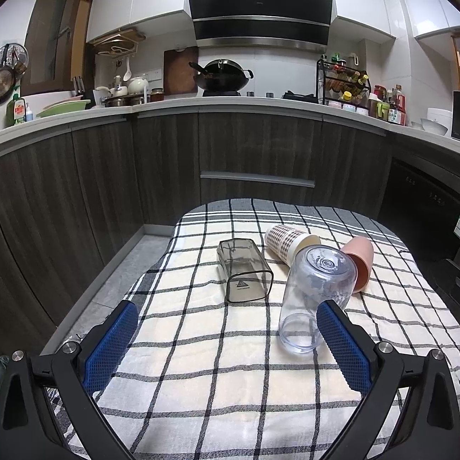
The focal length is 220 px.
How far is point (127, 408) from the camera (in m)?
0.159
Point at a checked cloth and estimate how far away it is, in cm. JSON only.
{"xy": [216, 371], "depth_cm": 21.4}
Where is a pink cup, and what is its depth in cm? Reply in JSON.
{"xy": [360, 262], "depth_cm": 29.7}
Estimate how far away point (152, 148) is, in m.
1.042
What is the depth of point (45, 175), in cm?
52.3
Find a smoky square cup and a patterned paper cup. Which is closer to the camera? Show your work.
Smoky square cup: at (244, 270), depth ≈ 28.7 cm
Patterned paper cup: at (288, 242), depth ≈ 35.3 cm
Comparison: 28.7 < 35.3
Answer: smoky square cup
